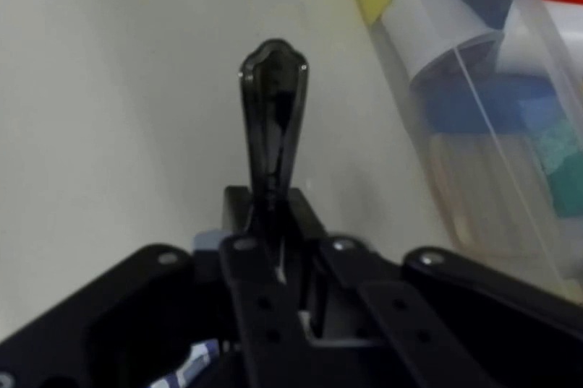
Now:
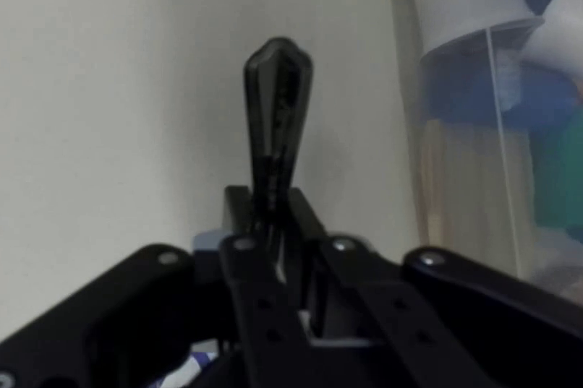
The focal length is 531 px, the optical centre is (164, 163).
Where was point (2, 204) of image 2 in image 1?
[65, 260]
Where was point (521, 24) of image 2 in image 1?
[484, 40]
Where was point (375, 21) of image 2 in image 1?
[362, 65]
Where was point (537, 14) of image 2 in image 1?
[495, 29]
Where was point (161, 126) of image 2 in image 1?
[193, 175]
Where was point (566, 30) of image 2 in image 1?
[524, 42]
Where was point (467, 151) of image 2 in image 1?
[472, 157]
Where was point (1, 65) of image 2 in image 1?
[52, 144]
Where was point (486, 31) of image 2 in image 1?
[454, 50]
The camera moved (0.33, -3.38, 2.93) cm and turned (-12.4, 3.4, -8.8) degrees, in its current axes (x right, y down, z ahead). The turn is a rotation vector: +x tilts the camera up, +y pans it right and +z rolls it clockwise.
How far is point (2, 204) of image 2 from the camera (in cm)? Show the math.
Match in image 1: (65, 260)
Lens distortion: small
Corrected for the turn = (65, 260) rotated by (12.4, -3.4, 8.8) degrees = (29, 126)
Shift in y = 126 - 204 = -78 px
Pixels from centre = 126 - 163 = -37 px
Depth = (focal length * move down - pixels from centre * move ahead) / shift = (531 * (-3.38) - (-37) * 2.93) / (-78) = (-1794.78 - (-108.41)) / (-78) = -1686.37 / (-78) = 21.6 cm
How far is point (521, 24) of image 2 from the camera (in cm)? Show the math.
Match in image 1: (484, 40)
Lens distortion: small
Corrected for the turn = (484, 40) rotated by (12.4, -3.4, 8.8) degrees = (486, -31)
Shift in y = -31 - 24 = -55 px
Pixels from centre = -31 - 163 = -194 px
Depth = (focal length * move down - pixels from centre * move ahead) / shift = (531 * (-3.38) - (-194) * 2.93) / (-55) = (-1794.78 - (-568.42)) / (-55) = -1226.36 / (-55) = 22.3 cm
